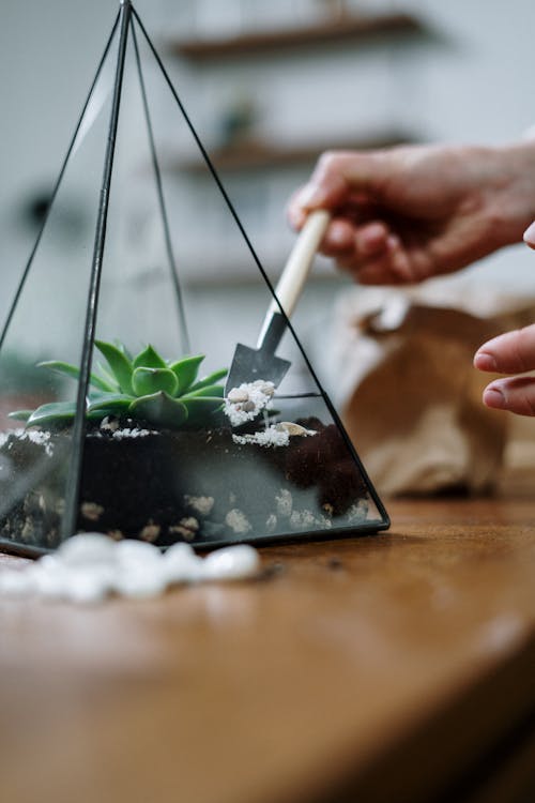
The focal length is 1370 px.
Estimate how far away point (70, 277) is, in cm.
69.6
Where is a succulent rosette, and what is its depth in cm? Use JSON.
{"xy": [138, 390], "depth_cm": 69.4}
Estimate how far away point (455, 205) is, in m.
1.10
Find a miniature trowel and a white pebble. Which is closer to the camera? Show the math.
Miniature trowel: at (274, 316), depth ~ 76.8 cm
White pebble: at (231, 563), depth ~ 60.7 cm
Compare the depths: 60.7 < 76.8
Closer to the camera: white pebble
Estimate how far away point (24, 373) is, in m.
0.71
